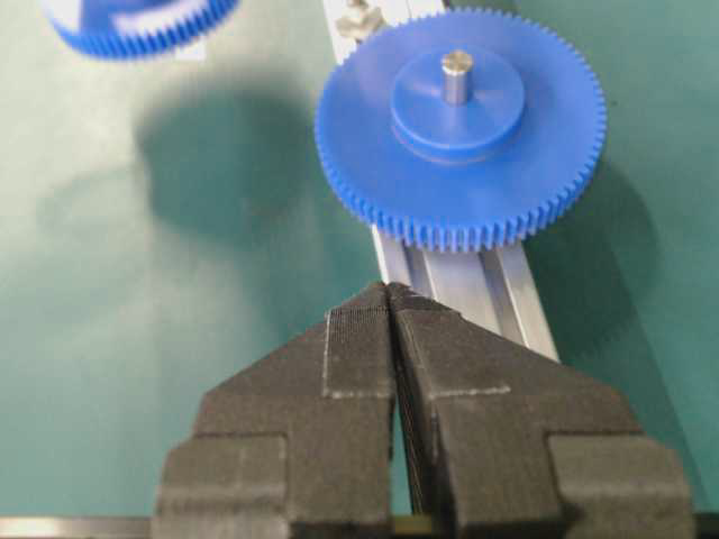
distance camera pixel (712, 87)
36.4cm
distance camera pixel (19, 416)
31.9cm
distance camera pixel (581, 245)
32.9cm
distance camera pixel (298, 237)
34.7cm
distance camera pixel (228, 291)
33.8cm
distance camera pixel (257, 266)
34.2cm
